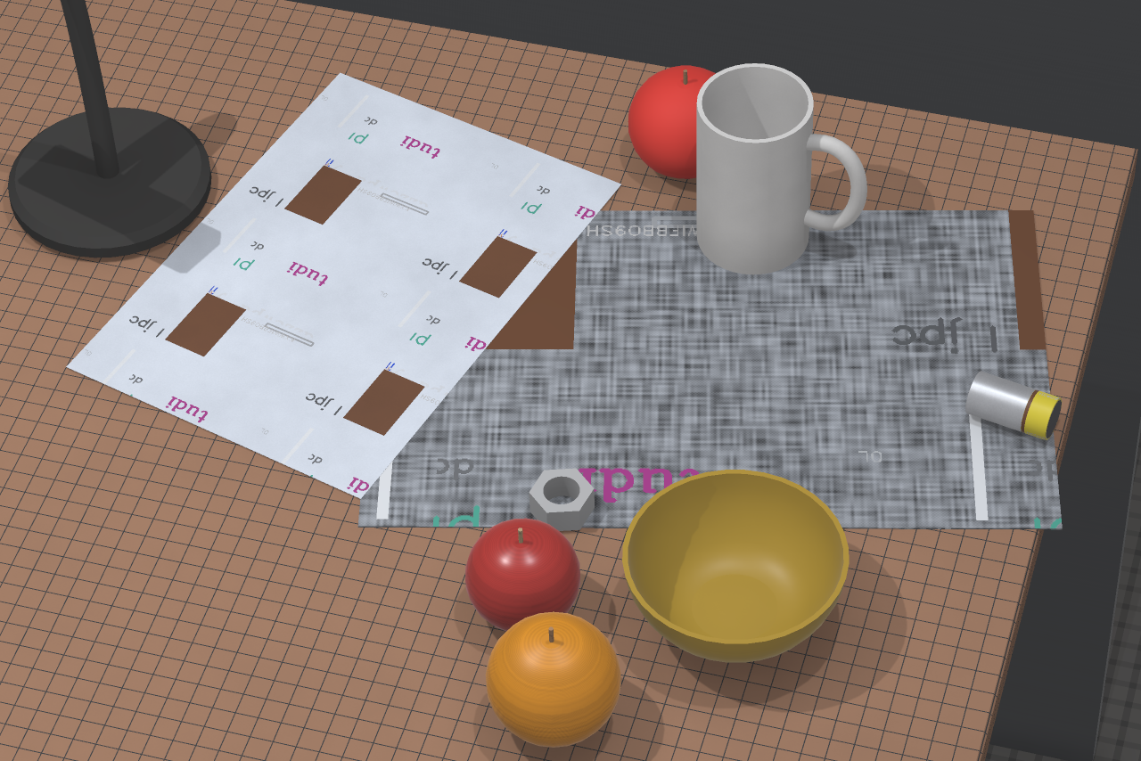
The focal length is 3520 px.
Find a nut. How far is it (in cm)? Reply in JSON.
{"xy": [562, 487], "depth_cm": 201.3}
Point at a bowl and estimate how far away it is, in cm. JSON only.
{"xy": [735, 564], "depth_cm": 197.5}
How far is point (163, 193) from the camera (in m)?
2.170
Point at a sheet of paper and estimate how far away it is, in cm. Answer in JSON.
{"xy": [346, 282], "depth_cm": 213.8}
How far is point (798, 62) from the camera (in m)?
2.522
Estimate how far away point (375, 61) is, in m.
2.275
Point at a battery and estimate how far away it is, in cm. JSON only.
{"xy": [1013, 405], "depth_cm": 202.5}
